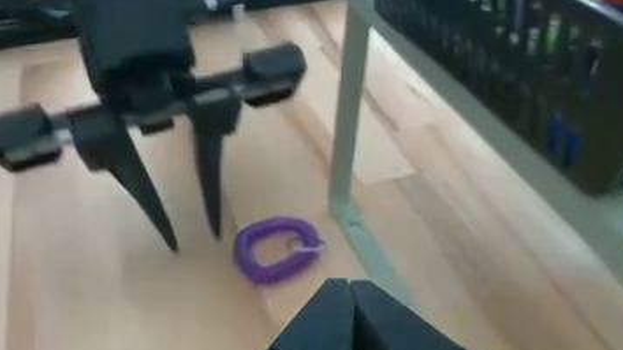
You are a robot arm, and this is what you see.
- more distant: the coil at pixel [275, 247] or the spot at pixel [405, 118]: the spot at pixel [405, 118]
- the spot at pixel [27, 213] depth estimate: 37.6 cm
- the spot at pixel [405, 118] to the spot at pixel [300, 159] straight line: 10.0 cm
